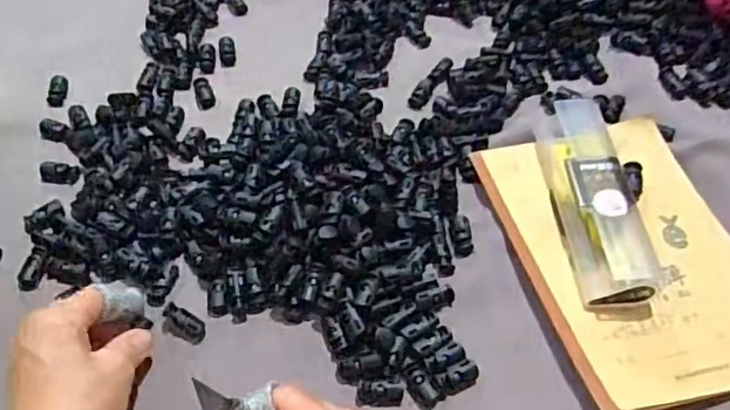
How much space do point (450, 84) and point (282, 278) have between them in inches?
8.90

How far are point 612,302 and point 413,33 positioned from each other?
295mm

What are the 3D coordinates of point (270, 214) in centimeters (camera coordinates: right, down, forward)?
(-6.4, 0.7, 44.4)

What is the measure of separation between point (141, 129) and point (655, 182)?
379mm

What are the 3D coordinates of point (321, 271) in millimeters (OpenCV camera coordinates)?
(-28, 43, 429)

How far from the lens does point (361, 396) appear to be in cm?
39.7

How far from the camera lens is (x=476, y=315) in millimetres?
442

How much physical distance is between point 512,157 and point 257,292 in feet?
0.712

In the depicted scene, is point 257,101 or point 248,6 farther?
point 248,6

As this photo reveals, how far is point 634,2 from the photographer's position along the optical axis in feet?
1.921

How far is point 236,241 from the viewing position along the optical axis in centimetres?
43.8

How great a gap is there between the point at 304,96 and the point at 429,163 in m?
0.119

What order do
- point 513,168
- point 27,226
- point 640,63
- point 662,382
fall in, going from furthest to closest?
point 640,63, point 513,168, point 27,226, point 662,382

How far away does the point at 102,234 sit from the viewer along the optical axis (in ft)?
1.434

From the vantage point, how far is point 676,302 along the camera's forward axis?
44.1 centimetres

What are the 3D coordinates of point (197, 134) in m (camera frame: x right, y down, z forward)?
(-0.130, -0.055, 0.511)

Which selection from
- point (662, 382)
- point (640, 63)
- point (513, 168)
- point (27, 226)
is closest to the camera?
point (662, 382)

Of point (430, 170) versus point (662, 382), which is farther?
point (430, 170)

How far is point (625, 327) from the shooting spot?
1.407 feet

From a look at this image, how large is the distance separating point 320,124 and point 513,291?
18.6 cm

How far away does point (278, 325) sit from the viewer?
0.425 m

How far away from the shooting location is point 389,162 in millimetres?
492
